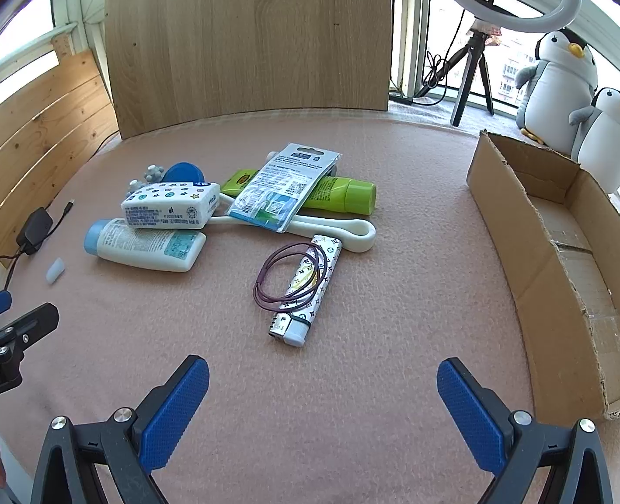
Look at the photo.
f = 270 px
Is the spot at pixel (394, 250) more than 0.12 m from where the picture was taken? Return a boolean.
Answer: true
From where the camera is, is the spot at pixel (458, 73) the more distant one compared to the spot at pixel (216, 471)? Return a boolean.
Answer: true
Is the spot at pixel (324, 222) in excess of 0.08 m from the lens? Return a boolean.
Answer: true
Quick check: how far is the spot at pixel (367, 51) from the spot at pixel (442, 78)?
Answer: about 0.161 m
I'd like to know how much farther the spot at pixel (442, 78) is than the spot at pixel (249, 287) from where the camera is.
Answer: about 0.192 m
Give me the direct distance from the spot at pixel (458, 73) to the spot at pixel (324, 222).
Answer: about 0.491 m
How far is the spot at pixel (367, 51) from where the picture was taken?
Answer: about 0.333 m
